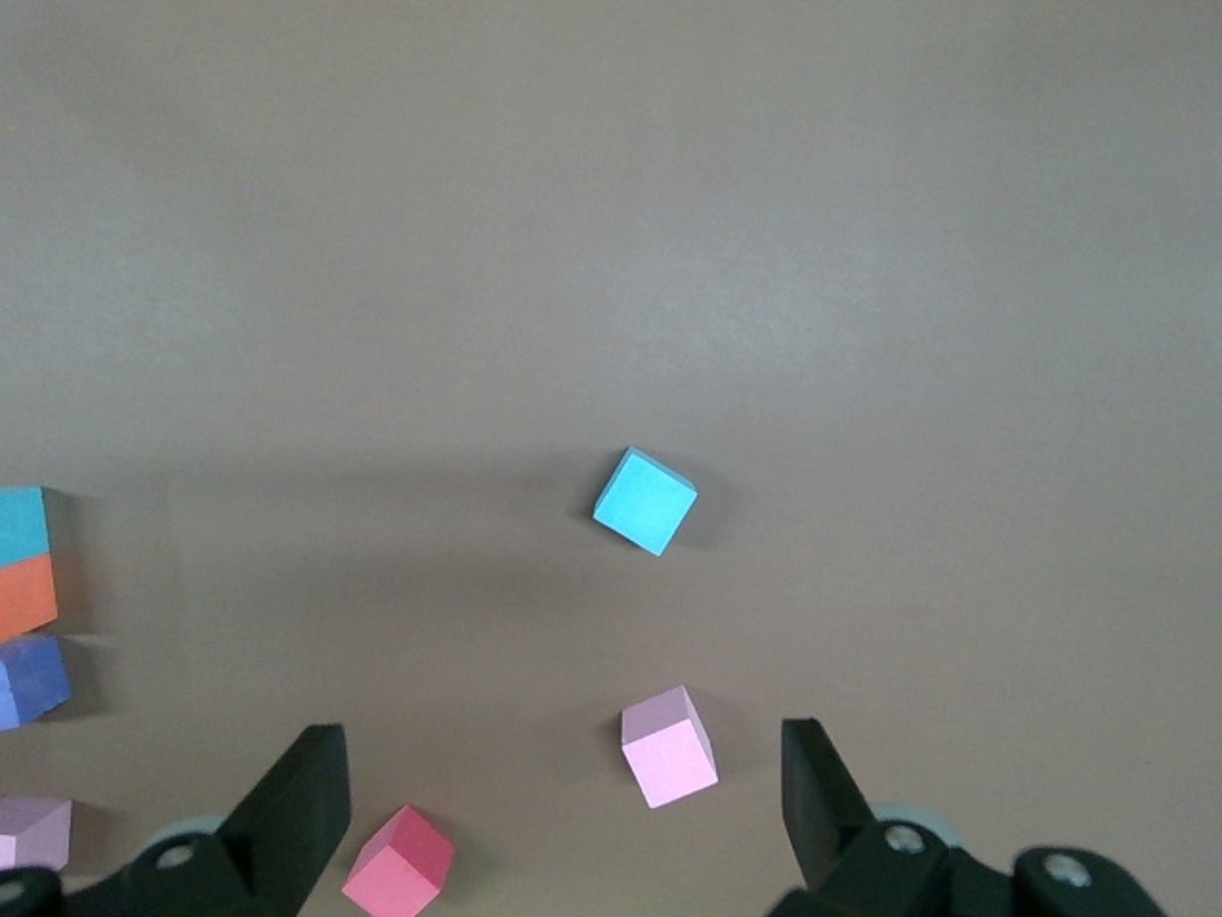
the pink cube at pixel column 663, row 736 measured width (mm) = 64
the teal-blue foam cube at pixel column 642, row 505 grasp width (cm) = 6.3
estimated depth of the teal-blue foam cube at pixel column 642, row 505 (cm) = 56.9
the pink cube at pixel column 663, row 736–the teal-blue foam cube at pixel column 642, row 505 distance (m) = 0.187
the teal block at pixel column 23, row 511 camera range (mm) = 608
